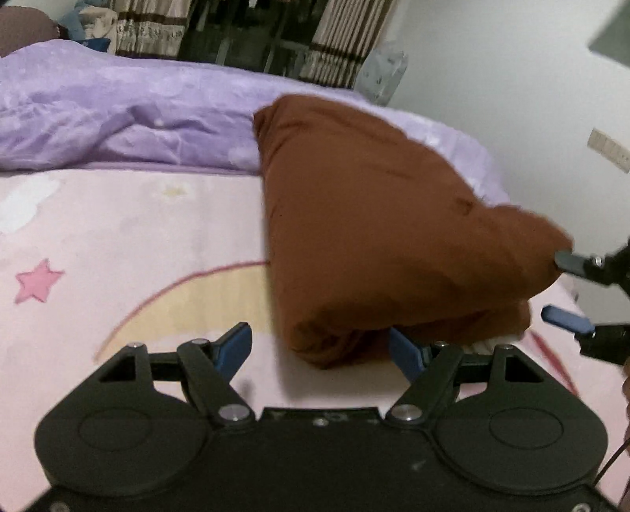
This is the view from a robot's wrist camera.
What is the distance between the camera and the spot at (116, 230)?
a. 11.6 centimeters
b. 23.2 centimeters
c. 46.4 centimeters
b.
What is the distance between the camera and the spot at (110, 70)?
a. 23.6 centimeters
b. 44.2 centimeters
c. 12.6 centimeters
b.
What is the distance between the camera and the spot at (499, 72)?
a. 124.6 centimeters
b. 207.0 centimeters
a.
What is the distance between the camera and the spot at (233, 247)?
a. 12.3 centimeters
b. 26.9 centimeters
b.
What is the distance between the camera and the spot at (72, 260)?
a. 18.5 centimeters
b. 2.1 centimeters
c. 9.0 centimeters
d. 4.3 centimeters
a.
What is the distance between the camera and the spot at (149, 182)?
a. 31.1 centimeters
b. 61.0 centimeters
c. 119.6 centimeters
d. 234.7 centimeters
a.
